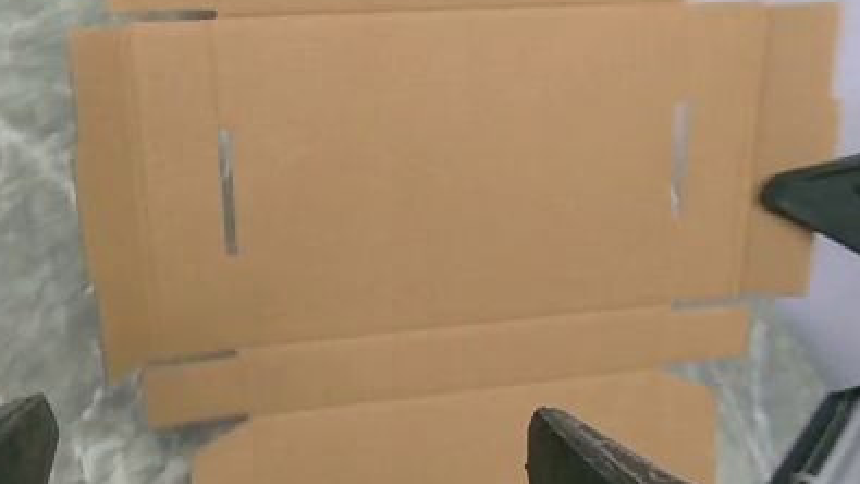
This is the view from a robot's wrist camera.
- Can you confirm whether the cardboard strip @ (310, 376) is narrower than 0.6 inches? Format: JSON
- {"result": false}
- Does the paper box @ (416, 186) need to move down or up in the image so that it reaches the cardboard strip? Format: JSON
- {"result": "down"}
